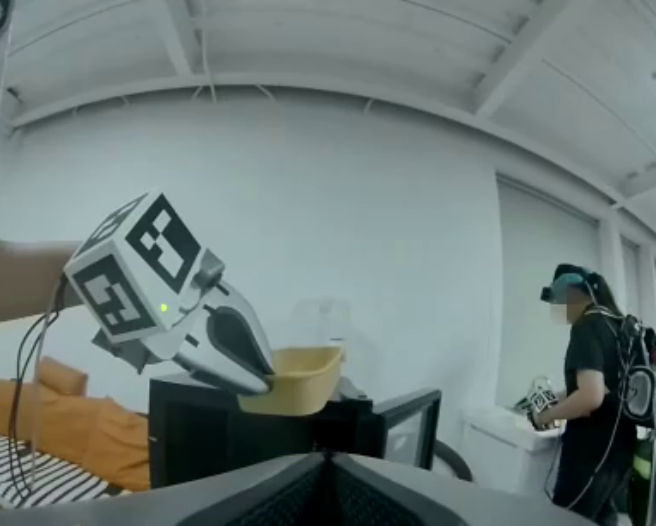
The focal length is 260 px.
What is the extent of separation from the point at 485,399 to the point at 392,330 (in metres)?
0.728

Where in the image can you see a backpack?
[637, 392]

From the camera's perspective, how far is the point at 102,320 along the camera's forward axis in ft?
0.481

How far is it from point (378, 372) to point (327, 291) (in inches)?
19.18

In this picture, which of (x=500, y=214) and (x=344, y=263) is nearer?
(x=344, y=263)

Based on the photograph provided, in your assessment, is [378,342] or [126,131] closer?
[378,342]

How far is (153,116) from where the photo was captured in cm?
151.3

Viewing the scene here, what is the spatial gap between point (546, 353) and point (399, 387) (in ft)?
4.055

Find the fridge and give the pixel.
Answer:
(203, 430)

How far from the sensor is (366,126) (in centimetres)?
160.1

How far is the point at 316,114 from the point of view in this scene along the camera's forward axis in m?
1.590

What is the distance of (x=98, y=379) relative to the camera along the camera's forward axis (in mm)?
1054

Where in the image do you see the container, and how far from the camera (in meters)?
(303, 379), 0.236 meters

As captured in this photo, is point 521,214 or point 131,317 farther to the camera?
point 521,214

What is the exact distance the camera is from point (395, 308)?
1.311 metres

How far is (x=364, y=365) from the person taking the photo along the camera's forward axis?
1.217m

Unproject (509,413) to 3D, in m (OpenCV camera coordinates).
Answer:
(1.046, 0.805, 1.130)

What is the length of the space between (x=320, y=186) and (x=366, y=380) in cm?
105.7

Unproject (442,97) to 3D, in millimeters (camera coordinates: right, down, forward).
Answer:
(699, -1082, 1521)

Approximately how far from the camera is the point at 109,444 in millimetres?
775
